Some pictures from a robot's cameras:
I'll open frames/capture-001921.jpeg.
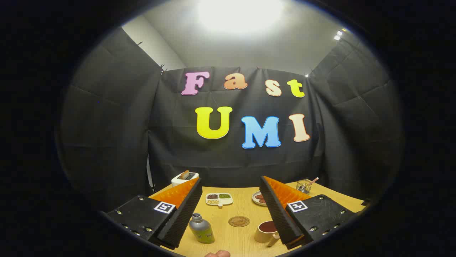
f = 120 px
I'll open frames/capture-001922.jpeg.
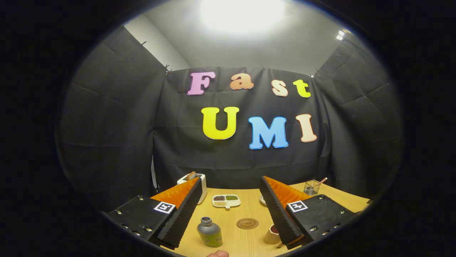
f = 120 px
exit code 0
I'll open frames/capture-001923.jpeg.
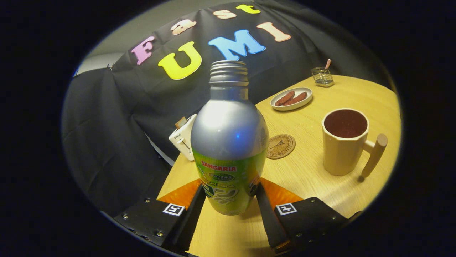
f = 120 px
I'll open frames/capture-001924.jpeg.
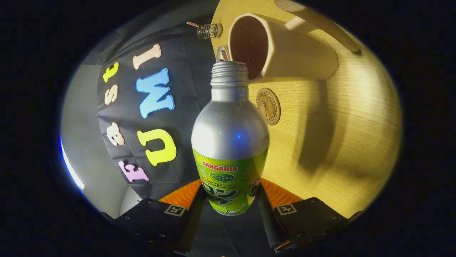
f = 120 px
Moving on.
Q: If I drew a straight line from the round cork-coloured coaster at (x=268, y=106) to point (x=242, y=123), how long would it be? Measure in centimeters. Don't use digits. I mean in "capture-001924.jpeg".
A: Twenty-three centimetres
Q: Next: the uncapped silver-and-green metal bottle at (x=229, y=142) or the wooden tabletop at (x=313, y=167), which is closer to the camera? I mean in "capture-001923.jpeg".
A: The uncapped silver-and-green metal bottle
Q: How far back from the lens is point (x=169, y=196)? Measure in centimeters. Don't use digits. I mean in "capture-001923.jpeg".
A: Nine centimetres
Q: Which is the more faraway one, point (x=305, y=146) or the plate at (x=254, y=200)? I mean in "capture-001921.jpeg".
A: Point (x=305, y=146)
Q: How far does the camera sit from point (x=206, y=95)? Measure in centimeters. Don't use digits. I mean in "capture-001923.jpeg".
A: Sixty-nine centimetres
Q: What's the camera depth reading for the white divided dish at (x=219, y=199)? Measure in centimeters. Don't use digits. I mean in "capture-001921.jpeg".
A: Fifty-six centimetres
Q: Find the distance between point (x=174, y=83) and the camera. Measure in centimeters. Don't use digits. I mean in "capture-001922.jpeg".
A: Ninety-eight centimetres
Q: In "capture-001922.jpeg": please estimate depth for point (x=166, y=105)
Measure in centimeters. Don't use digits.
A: Ninety-two centimetres
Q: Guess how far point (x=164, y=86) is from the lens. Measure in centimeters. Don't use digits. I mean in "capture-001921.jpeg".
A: Ninety-five centimetres
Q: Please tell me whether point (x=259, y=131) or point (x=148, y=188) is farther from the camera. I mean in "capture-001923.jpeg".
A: Point (x=148, y=188)
